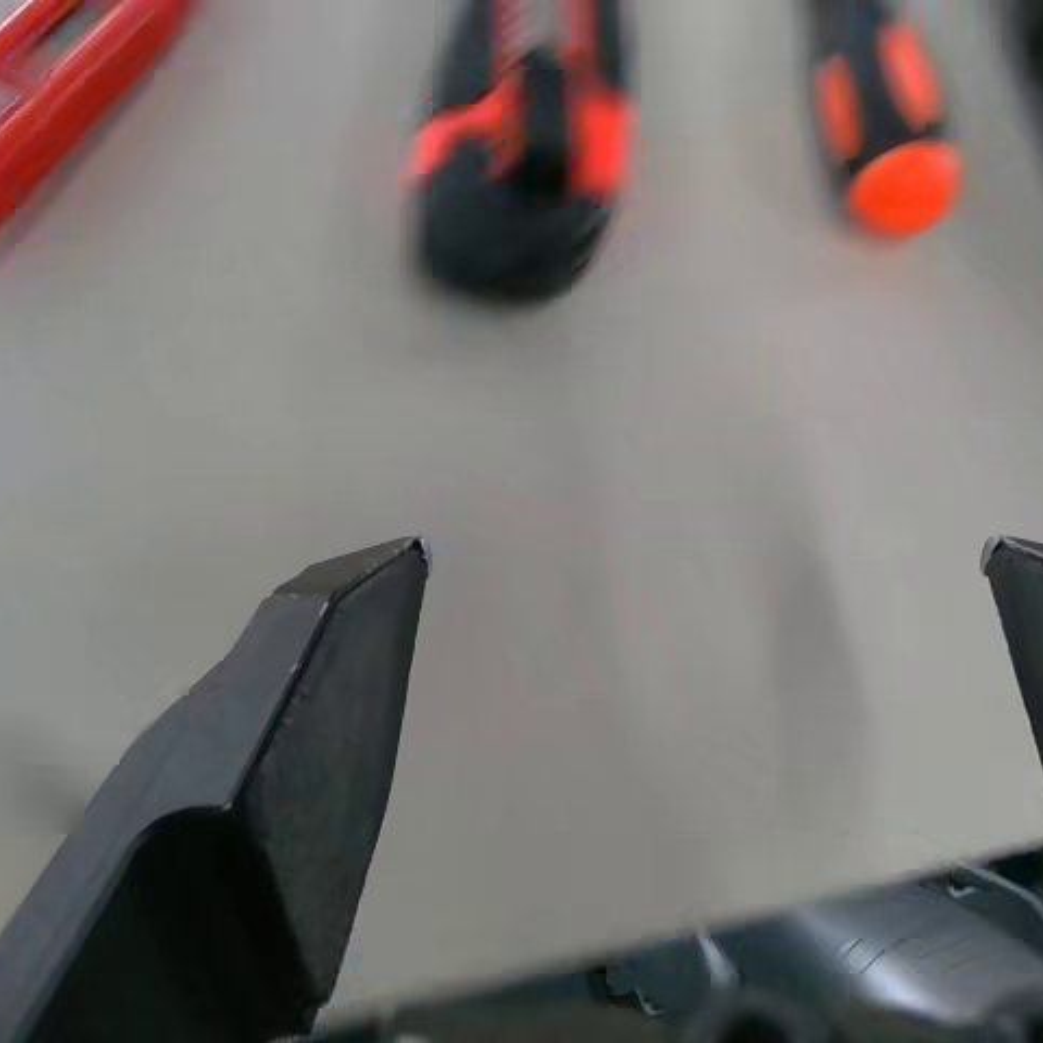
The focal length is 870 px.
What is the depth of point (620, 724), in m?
0.138
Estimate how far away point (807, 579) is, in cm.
15.4
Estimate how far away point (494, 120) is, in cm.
14.9
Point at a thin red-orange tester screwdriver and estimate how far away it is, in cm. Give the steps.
Location: (881, 103)
Edge pixels: (819, 128), (942, 92)
Apparent size = √((942 − 819)² + (128 − 92)²) = 128 px
Physical size ≈ 2.5 cm
Distance = focal length × physical size / apparent size = 870 × 2.5 / 128 = 17.0 cm
